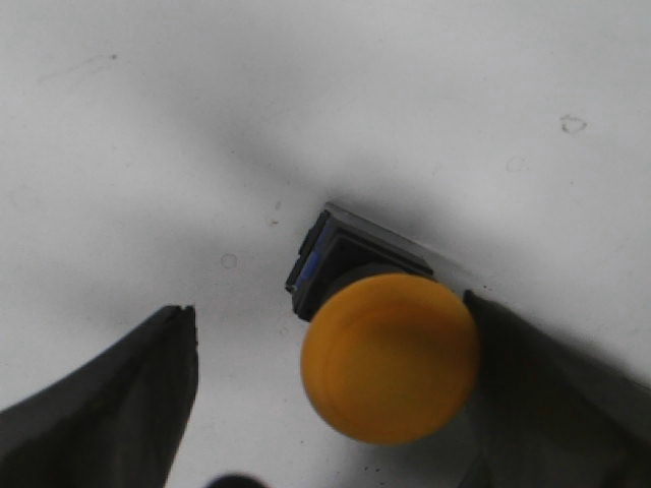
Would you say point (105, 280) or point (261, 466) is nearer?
point (105, 280)

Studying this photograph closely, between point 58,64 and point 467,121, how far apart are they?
5.24 inches

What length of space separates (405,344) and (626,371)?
145mm

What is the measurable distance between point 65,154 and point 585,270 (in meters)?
0.19

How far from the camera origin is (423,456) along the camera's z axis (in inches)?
7.83

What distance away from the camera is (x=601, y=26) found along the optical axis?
0.17 meters

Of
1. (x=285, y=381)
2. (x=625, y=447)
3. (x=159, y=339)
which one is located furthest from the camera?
(x=285, y=381)

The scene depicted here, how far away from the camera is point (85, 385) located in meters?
0.08

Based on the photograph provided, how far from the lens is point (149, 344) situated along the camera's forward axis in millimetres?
96

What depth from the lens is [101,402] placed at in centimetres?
7.5

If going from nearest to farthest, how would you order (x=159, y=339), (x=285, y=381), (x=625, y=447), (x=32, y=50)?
(x=625, y=447) < (x=159, y=339) < (x=32, y=50) < (x=285, y=381)

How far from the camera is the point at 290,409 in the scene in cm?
19.0

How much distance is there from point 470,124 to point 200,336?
121mm

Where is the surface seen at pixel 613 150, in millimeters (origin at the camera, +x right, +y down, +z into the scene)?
(103, -25, 180)

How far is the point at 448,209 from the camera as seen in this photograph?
178mm

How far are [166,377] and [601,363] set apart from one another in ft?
0.57

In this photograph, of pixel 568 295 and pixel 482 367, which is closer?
pixel 482 367

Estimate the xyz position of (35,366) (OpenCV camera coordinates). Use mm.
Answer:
(-102, 51, 176)

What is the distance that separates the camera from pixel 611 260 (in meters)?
0.19

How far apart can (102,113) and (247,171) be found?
0.160ft

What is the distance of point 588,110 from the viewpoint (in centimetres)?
17.5

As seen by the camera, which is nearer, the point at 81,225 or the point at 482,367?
the point at 482,367

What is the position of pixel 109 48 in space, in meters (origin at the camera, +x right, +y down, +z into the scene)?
(-0.067, -0.054, 0.156)
